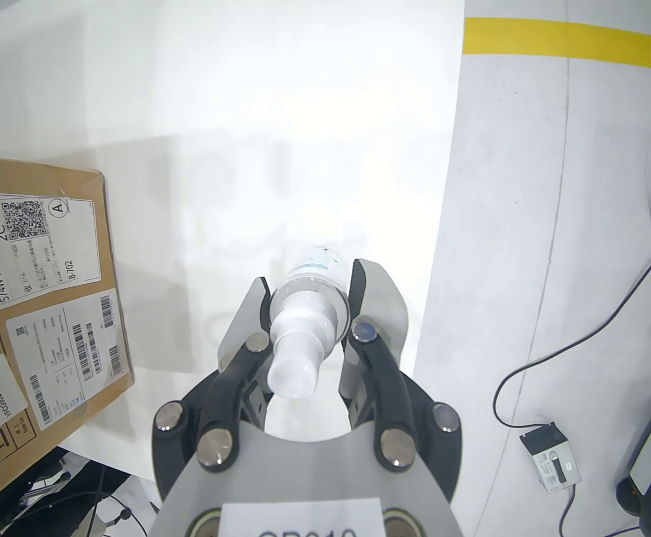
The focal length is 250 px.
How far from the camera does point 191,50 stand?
0.181 metres

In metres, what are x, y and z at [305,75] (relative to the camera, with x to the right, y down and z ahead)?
(-0.009, -0.138, 0.173)

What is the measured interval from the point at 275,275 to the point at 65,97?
26.2cm

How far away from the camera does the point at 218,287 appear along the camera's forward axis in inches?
8.94

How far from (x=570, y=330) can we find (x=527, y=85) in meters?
0.730

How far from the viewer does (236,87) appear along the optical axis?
18.3 cm

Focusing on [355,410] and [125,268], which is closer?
[355,410]

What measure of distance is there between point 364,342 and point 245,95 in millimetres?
199

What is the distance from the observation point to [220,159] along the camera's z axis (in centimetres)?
19.8

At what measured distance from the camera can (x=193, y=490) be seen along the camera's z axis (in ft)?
0.163

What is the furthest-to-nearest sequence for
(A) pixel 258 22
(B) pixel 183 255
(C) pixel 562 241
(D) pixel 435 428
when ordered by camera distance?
(C) pixel 562 241 > (B) pixel 183 255 > (A) pixel 258 22 > (D) pixel 435 428

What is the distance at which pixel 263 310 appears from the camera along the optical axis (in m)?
0.106

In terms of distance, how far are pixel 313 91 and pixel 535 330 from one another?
0.935 meters

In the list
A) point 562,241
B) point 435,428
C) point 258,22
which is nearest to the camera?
point 435,428

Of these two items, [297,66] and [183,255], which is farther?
[183,255]

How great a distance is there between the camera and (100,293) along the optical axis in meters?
0.231

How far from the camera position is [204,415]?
0.063 m

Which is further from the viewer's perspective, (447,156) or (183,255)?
(183,255)

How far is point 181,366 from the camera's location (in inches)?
10.14

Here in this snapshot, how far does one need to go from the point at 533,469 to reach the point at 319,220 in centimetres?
126.8

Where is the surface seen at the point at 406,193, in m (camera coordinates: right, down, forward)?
(0.065, -0.053, 0.181)

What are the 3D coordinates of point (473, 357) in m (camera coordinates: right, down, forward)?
(0.498, 0.297, 0.775)

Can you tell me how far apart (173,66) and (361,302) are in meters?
0.237
